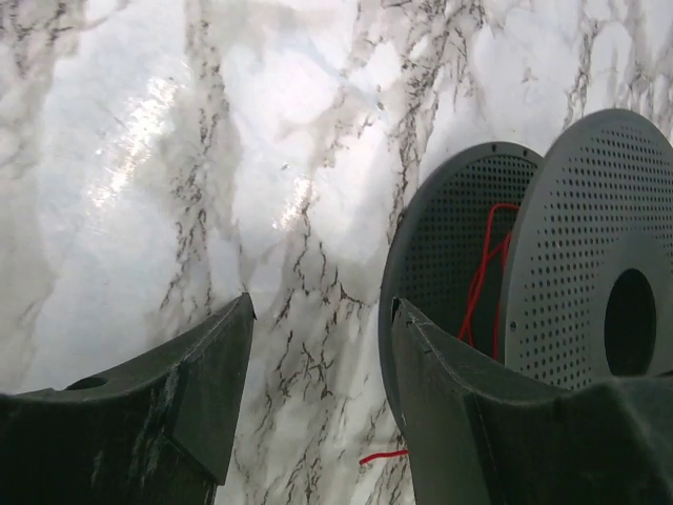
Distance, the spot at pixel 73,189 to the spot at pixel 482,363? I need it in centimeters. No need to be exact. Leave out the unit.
13
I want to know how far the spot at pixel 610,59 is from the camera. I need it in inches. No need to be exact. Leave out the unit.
13
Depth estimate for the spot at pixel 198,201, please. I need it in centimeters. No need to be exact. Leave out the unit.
15
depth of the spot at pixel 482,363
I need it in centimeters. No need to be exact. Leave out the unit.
9
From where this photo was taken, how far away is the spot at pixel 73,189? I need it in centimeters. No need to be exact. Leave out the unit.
12
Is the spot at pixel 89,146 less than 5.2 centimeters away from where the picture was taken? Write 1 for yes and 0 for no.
0
